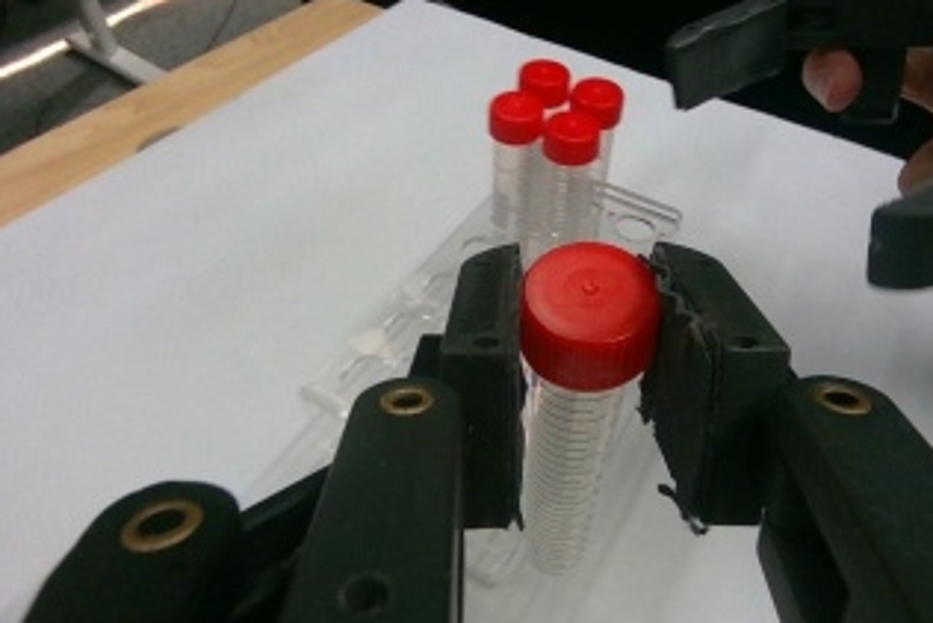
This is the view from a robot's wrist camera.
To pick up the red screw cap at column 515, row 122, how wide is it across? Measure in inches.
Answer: 0.8 in
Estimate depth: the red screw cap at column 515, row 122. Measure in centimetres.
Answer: 23.1 cm
